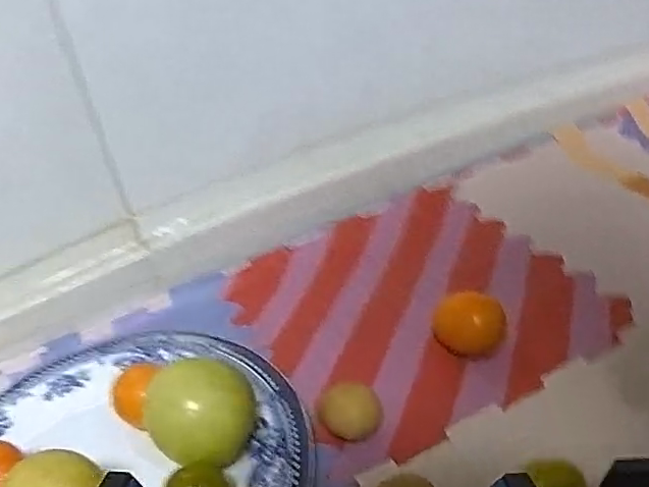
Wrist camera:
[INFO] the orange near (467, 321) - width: 1.4 in
